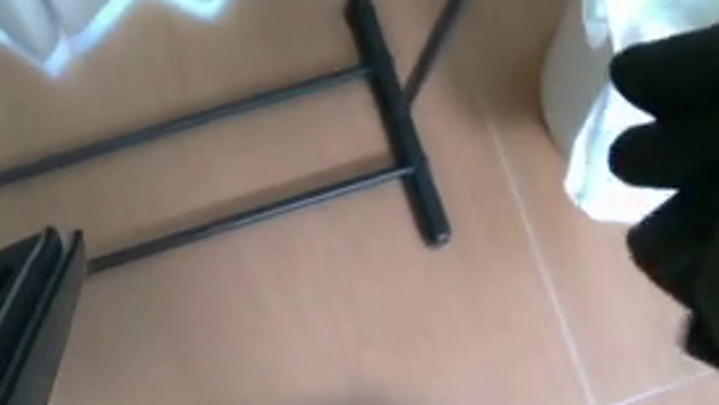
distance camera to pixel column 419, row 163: 1.250 meters
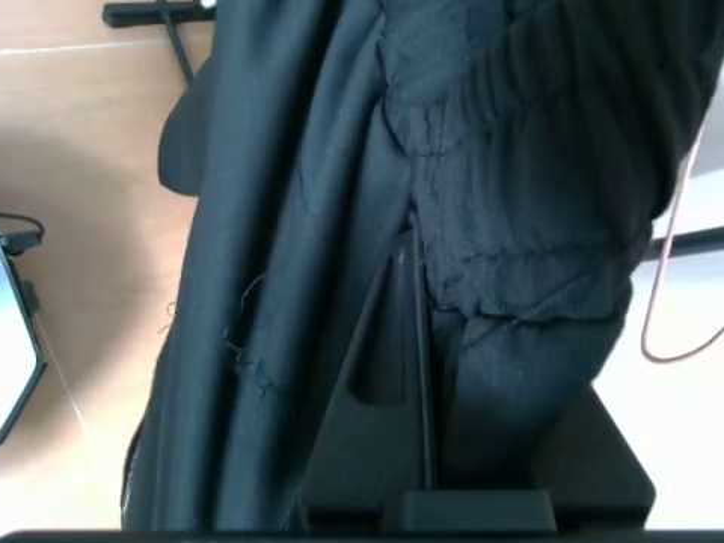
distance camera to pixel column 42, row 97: 0.977 meters
